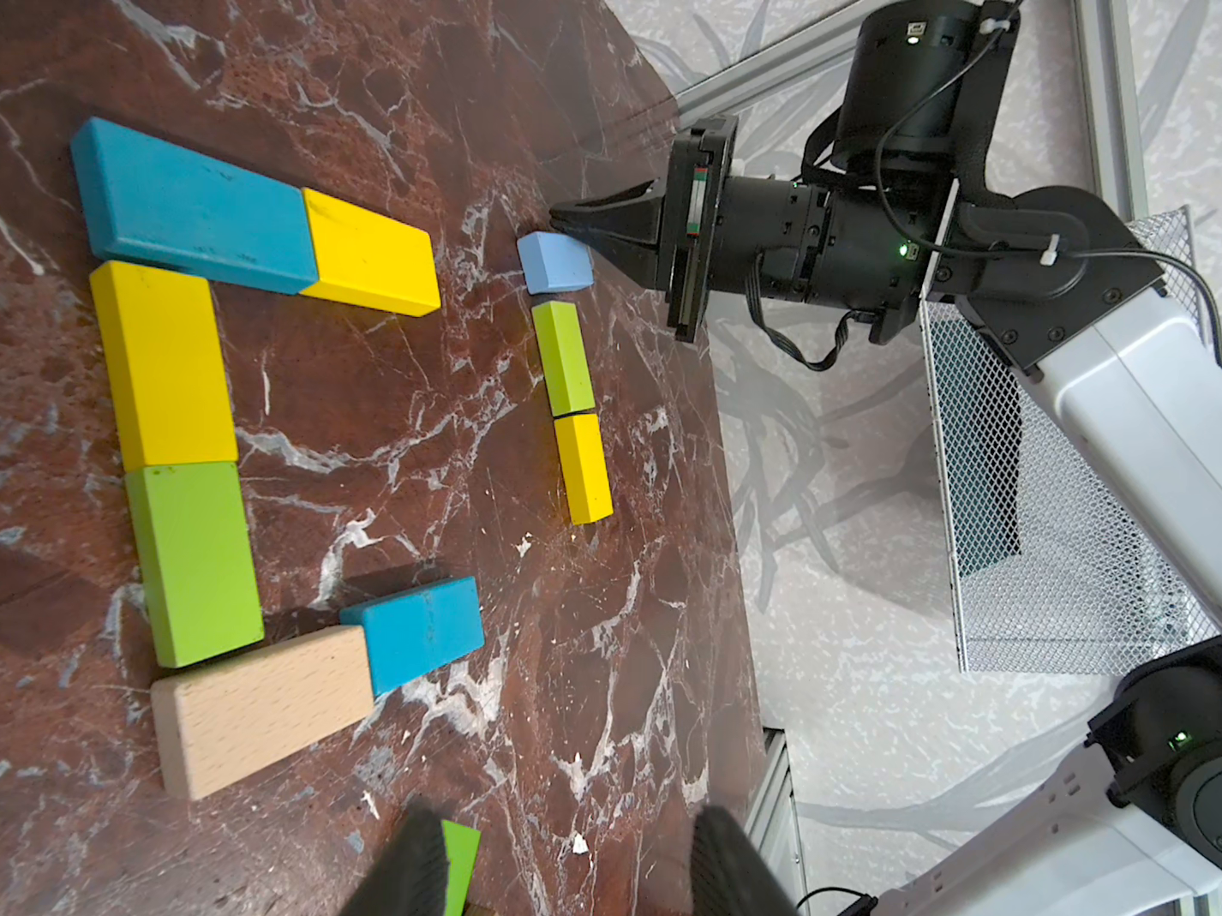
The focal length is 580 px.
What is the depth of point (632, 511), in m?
0.427
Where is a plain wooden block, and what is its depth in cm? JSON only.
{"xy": [250, 709], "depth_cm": 16.3}
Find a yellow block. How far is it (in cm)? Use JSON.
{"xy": [153, 305], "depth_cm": 15.4}
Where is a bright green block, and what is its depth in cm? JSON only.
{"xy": [462, 837], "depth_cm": 22.6}
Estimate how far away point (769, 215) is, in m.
0.304
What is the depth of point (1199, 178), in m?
0.504
